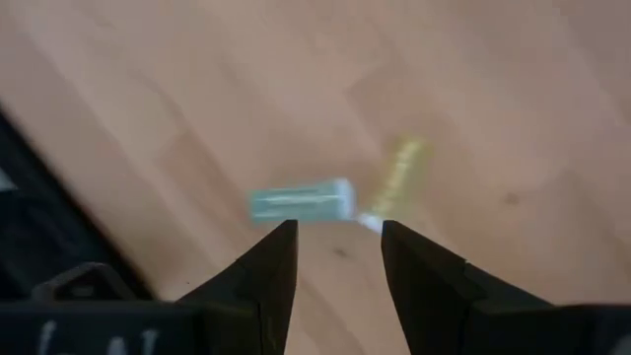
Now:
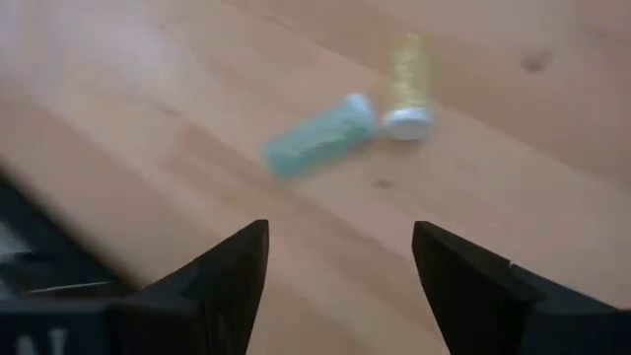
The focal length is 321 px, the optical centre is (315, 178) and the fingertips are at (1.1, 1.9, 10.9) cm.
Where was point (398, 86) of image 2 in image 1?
[387, 184]
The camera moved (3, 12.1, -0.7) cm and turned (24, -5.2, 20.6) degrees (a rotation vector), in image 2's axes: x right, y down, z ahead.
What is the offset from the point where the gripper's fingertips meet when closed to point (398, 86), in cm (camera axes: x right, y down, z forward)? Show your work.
Same point in image 1: (387, 184)
Lens distortion: small
Corrected for the turn = (387, 184) rotated by (-24, 5.2, -20.6) degrees = (449, 291)
Disparity in y = 291 − 86 = 205 px
Pixels from centre = 291 − 178 = 113 px
Depth = (focal length × move down − pixels from centre × move ahead) ÷ disparity = (321 × 12.1 − 113 × (-0.7)) ÷ 205 = (3884.1 − (-79.1)) ÷ 205 = 3963.2 ÷ 205 = 19.3 cm
Right of the camera = (x − centre x) × depth ÷ focal length = (398 − 315) × 19.3 ÷ 321 = 5.0 cm
Down from the camera = (y − centre y) × depth ÷ focal length = (86 − 178) × 19.3 ÷ 321 = -5.5 cm
Offset = (right, down, depth) − fingertips = (5.0, -5.5, 19.3) − (1.1, 1.9, 10.9) = (3.9, -7.4, 8.4) cm
Between the fingers? no
